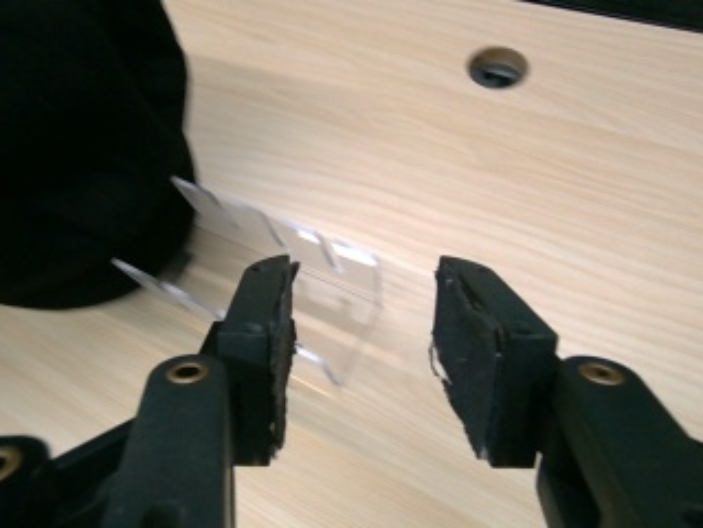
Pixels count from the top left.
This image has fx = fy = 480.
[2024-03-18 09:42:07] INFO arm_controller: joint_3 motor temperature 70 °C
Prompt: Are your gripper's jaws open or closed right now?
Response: Open, with nothing between them

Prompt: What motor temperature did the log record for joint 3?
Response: The log recorded a motor temperature of 70 °C for joint 3.

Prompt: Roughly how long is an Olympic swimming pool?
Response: 50 metres

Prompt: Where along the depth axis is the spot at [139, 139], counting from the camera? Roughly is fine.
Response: About 24 cm.

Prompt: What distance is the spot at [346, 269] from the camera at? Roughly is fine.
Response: About 31 cm.

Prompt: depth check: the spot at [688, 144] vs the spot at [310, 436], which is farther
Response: The spot at [688, 144].

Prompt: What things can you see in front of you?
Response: I can see a clear slotted plastic piece, a large black object, a light wooden surface with a round hole, and my own dark gripper fingers.

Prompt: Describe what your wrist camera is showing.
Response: The camera looks down at a light wood-grain surface with a round hole in it near the top. A clear plastic piece with slots along its edge sits near the middle, next to a large black object on the left. Two dark gripper fingers reach in from the bottom of the view.

